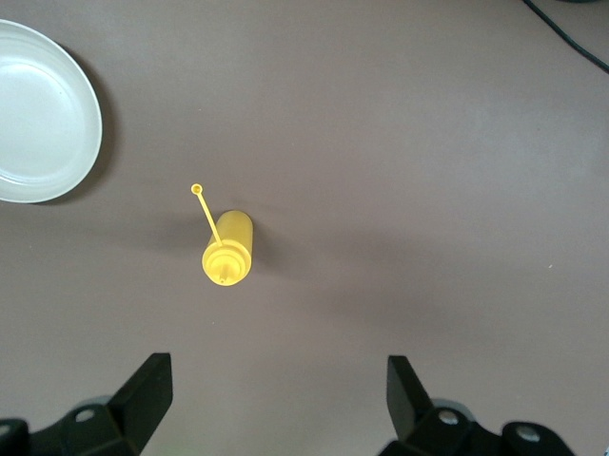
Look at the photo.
The forward distance from the fingertips along the gripper's pointing direction to the plate at (49, 106) is 29 cm.
Relative to the gripper, the plate at (49, 106) is on the left.
From where the picture was taken, the yellow bottle at (226, 256) is about 35 cm away.
